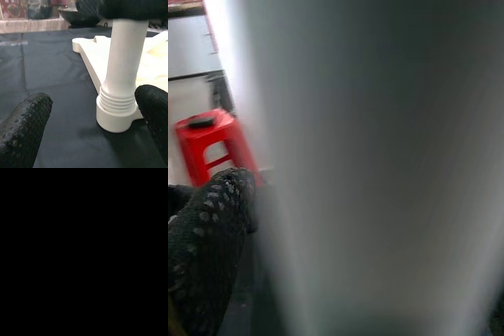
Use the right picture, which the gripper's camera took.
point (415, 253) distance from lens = 63 millimeters
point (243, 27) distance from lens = 67 millimeters
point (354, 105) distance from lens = 50 millimeters
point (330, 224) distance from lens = 63 millimeters
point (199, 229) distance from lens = 59 millimeters
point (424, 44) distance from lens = 44 millimeters
